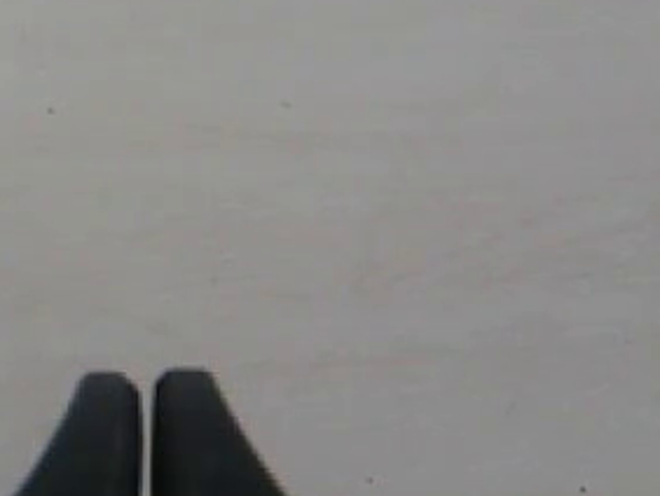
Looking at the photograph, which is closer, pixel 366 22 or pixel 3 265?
pixel 3 265

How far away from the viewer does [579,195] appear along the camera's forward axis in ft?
1.495

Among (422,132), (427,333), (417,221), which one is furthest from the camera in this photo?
(422,132)

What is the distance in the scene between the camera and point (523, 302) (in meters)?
0.405

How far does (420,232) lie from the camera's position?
433 mm

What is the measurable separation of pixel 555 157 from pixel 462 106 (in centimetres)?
4.8

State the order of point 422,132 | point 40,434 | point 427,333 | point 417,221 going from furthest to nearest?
point 422,132 → point 417,221 → point 427,333 → point 40,434

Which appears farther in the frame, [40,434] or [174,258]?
[174,258]

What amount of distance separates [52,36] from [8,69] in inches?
1.42

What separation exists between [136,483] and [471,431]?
272mm

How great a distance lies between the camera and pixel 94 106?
0.489 m

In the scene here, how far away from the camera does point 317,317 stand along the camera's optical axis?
0.394 metres

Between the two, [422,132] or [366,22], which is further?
[366,22]

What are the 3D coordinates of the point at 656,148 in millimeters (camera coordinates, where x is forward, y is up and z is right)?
(482, 40, 128)

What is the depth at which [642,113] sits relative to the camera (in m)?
0.503

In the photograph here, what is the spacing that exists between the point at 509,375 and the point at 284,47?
0.218 metres

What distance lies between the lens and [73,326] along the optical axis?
0.382 metres

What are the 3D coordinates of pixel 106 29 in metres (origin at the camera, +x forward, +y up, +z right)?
(0.543, 0.105, -0.107)

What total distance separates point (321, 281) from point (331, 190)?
54 millimetres

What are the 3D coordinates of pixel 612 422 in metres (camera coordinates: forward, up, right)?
(0.367, -0.051, 0.082)

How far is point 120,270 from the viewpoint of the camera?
0.406 meters

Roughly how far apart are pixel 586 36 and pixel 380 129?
0.128m

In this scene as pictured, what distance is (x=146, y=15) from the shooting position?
21.91 inches
